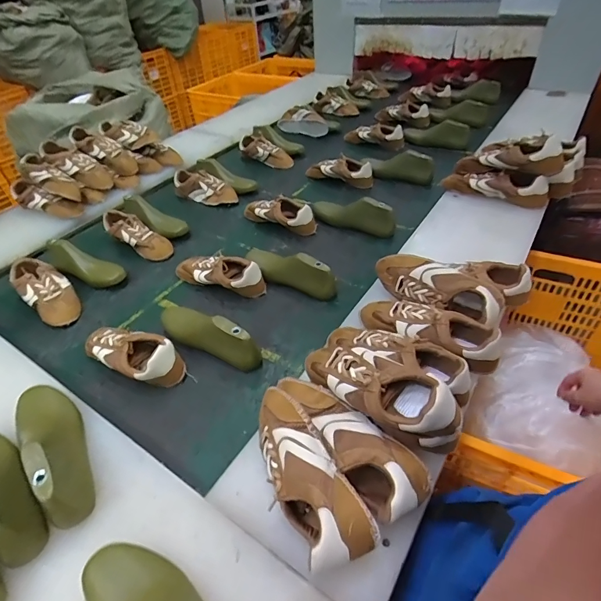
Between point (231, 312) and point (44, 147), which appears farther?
point (44, 147)

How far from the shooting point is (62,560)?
455 millimetres

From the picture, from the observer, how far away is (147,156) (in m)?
1.275

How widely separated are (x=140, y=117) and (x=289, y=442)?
1.457 m

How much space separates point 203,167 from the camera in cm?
122.7

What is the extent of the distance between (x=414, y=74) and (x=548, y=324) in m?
1.916

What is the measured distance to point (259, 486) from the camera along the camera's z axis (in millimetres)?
498

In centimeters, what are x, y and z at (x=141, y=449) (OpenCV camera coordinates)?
(-23.2, 21.8, 55.4)

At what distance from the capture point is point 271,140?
1.403 metres

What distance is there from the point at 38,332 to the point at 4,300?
0.526ft

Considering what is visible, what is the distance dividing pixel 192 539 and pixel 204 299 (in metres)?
0.485

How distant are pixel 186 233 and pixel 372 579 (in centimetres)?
87.3

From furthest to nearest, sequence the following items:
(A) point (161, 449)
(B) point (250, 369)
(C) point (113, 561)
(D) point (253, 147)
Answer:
(D) point (253, 147), (B) point (250, 369), (A) point (161, 449), (C) point (113, 561)

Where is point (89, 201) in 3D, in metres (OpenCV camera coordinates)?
(-0.626, -0.293, 1.127)

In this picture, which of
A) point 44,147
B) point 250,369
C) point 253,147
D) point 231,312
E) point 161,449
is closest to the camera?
point 161,449

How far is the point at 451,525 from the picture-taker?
1.512 feet

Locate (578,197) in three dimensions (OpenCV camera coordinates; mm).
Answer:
(967, -357, 1321)

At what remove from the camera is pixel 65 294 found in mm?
843

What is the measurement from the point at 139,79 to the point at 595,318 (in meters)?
1.744

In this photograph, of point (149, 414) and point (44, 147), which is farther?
point (44, 147)

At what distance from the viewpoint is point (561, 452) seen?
66.7 centimetres

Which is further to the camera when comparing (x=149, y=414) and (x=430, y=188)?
(x=430, y=188)

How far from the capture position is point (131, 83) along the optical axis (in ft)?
4.788
